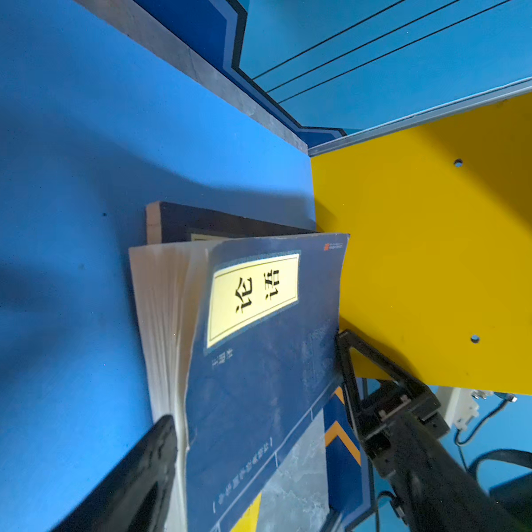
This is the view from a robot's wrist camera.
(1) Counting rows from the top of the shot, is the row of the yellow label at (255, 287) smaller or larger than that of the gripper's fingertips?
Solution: smaller
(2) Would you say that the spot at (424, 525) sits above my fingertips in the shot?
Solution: no
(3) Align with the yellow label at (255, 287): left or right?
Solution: left
